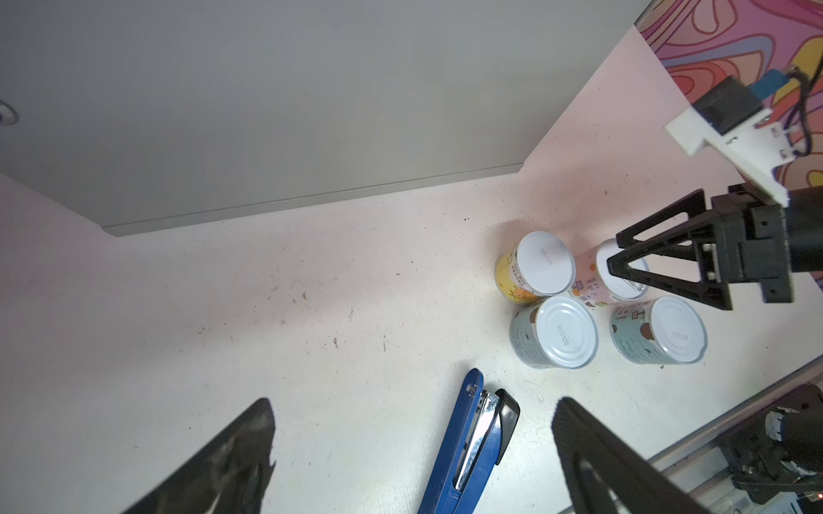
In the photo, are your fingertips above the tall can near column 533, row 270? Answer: No
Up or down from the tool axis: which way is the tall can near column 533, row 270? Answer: Down
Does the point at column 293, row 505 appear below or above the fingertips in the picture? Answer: Below
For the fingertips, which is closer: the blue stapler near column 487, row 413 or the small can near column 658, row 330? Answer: The blue stapler
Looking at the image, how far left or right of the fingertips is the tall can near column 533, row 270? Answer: 5.6 in to the right
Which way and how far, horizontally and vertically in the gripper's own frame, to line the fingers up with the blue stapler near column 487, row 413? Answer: 3.2 in to the right, 7.8 in down
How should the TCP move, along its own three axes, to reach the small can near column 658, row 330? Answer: 11.3 in to the right, 5.5 in down, 7.7 in forward
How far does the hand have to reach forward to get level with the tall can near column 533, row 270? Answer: About 8.9 in
